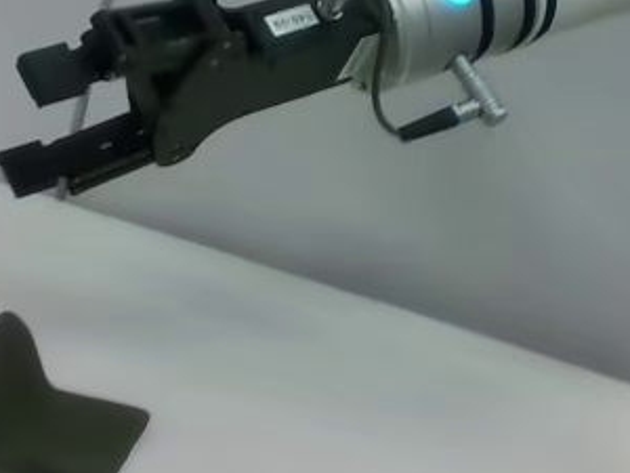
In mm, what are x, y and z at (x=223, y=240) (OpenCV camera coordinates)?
(-59, 3, 824)

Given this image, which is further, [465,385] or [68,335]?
[465,385]

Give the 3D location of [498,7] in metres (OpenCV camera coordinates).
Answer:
(0.078, -0.097, 0.544)

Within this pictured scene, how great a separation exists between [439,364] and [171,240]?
18.9cm

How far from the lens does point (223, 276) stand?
0.769 m

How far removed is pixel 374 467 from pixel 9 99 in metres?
0.381

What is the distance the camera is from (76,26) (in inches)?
31.53

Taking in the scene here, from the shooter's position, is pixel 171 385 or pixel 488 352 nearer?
pixel 171 385

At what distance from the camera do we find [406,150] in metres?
0.803

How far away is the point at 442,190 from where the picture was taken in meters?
0.808

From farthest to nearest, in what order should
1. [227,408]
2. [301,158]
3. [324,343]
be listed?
[301,158], [324,343], [227,408]

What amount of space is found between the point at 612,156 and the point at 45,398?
0.414m

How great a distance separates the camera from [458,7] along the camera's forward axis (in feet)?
1.762

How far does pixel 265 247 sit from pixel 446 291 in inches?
4.63

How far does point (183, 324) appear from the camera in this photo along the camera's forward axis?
674mm

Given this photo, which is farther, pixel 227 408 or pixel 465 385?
pixel 465 385

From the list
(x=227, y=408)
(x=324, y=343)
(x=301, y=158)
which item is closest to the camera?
(x=227, y=408)

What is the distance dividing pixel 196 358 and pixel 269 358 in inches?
1.77

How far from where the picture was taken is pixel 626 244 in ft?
2.657

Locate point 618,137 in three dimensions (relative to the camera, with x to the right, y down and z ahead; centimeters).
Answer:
(18.4, -6.1, 79.3)

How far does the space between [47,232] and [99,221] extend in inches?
2.06

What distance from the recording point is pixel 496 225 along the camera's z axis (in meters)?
0.812

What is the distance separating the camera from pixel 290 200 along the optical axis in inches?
32.17
